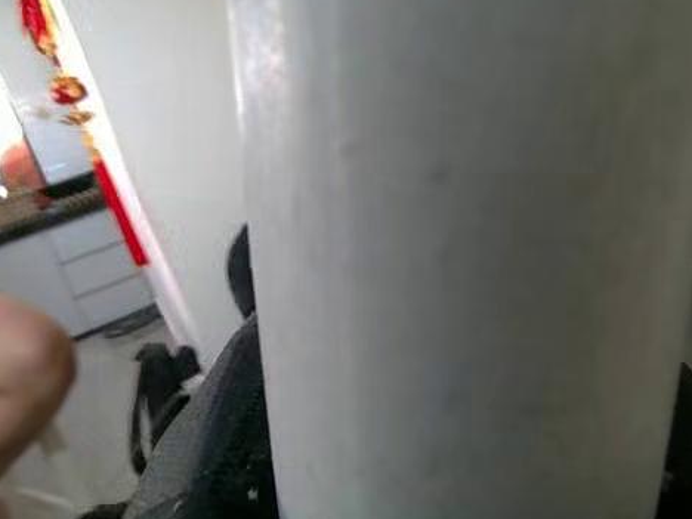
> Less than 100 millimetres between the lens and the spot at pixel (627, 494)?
Yes
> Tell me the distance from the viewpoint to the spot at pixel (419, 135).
49 millimetres
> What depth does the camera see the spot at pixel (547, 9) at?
44 millimetres
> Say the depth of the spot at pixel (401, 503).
54 millimetres
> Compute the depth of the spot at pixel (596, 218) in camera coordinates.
50 millimetres
